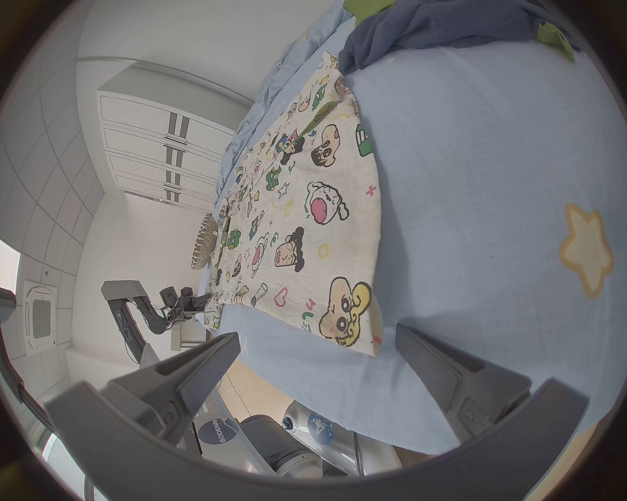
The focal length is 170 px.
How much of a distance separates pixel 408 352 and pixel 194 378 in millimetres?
93

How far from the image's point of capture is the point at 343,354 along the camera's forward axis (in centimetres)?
9.8

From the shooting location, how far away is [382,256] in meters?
0.094

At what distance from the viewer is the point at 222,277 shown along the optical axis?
0.401 meters

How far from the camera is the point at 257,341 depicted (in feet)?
0.626

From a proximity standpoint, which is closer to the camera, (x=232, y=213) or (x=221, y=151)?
(x=232, y=213)

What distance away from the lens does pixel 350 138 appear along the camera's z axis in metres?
0.132

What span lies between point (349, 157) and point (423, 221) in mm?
88

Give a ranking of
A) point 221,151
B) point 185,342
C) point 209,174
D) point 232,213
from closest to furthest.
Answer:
1. point 232,213
2. point 221,151
3. point 209,174
4. point 185,342

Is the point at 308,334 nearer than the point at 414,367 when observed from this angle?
No

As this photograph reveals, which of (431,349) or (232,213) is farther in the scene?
(232,213)

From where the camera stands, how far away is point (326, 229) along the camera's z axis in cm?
13.1

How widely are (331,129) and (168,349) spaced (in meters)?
3.680

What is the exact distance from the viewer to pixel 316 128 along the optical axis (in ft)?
0.601

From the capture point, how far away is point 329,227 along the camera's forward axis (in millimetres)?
130

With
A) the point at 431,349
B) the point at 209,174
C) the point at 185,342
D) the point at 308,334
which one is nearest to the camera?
the point at 431,349

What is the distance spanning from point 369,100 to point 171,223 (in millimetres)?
2962

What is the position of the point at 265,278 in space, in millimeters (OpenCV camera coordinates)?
(-60, 35, 208)

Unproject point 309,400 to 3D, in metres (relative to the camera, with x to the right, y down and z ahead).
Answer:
(-0.002, 0.119, 0.107)

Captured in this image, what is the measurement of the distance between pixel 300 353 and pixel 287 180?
0.645ft

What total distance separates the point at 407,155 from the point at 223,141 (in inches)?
68.78

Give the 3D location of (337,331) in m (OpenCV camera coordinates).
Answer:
(0.015, 0.050, 0.099)

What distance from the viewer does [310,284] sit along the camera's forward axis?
0.135 metres
